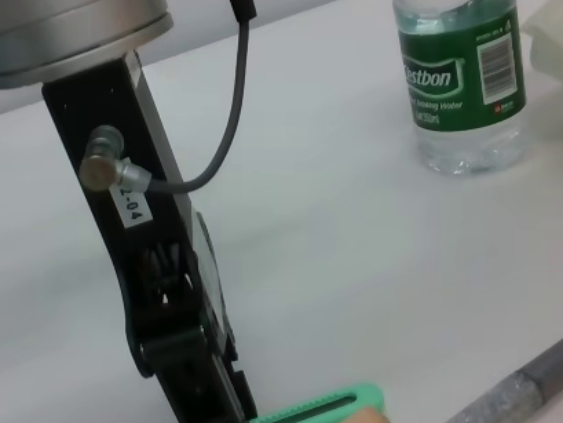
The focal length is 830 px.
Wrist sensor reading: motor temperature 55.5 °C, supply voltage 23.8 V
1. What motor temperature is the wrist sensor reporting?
The motor temperature is 55.5 °C.
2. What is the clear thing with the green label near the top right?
A bottle of water
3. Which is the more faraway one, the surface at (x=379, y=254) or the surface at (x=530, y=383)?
surface at (x=379, y=254)
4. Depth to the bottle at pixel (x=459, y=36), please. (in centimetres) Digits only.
42.4
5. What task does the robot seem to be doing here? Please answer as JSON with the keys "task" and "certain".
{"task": "possibly handling items on a white table, but one photo doesn't make it clear", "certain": false}
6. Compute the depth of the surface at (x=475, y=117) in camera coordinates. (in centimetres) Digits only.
44.2
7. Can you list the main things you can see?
Black gripper with a cable, water bottle, green plastic object, grey cylindrical object, white surface
